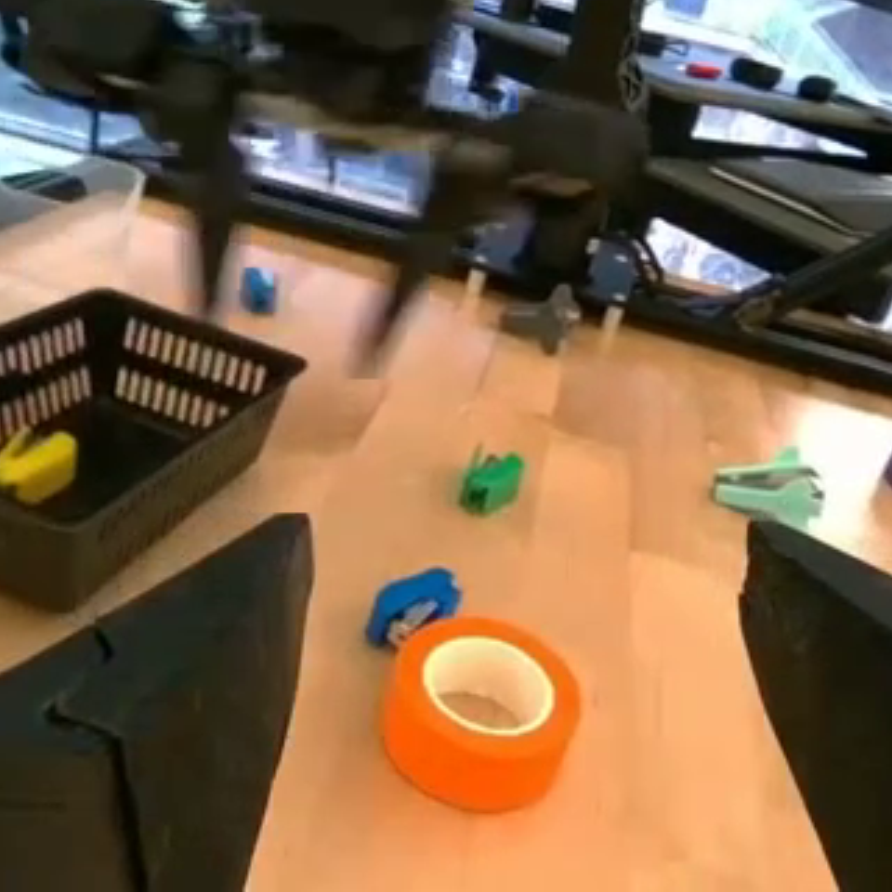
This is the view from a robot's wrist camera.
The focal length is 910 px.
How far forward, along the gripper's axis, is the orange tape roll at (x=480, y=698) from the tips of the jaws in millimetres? 167 millimetres.
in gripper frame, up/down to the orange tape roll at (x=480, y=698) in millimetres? Down by 153 millimetres.
